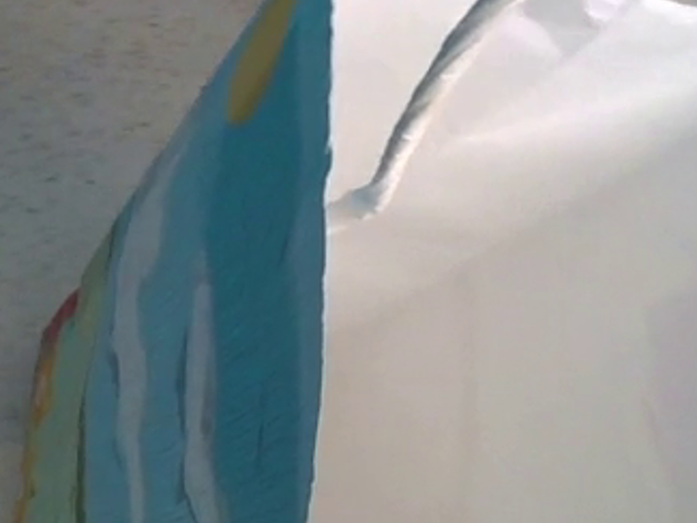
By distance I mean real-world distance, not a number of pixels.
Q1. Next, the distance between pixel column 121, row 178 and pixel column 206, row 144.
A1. 30.2 centimeters

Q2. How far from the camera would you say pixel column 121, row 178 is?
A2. 41.5 centimeters

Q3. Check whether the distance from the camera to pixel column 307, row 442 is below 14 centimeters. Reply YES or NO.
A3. YES

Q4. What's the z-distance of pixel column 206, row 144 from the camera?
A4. 12.9 centimeters

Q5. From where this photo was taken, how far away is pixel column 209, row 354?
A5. 11.5 centimeters

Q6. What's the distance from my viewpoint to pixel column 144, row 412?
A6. 13.1 centimeters

